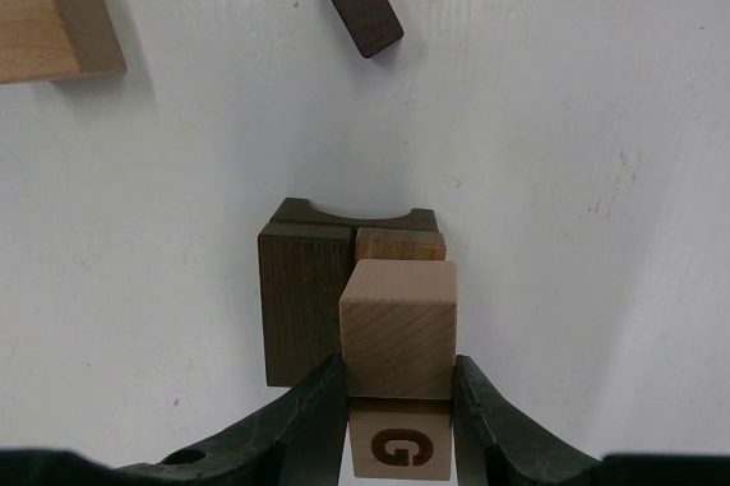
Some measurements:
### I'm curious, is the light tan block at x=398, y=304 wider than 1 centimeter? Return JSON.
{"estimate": true}

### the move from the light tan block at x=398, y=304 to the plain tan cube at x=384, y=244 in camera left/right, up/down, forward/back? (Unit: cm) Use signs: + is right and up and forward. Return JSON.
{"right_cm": -0.6, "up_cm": 2.0, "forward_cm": 4.3}

